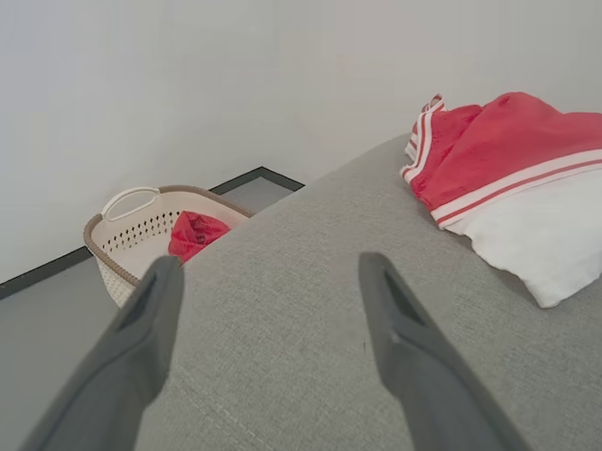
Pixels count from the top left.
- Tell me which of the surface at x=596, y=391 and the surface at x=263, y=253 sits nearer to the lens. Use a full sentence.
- Looking at the surface at x=596, y=391 and the surface at x=263, y=253, the camera sits closer to the surface at x=596, y=391.
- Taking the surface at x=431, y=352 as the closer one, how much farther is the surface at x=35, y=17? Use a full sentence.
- The distance from the camera to the surface at x=35, y=17 exceeds that to the surface at x=431, y=352 by 21.9 inches.
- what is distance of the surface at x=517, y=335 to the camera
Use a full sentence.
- In camera coordinates, the surface at x=517, y=335 has a depth of 11.4 inches.
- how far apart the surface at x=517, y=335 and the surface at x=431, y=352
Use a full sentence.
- Taking depth into account, the surface at x=517, y=335 and the surface at x=431, y=352 are 9.7 inches apart.
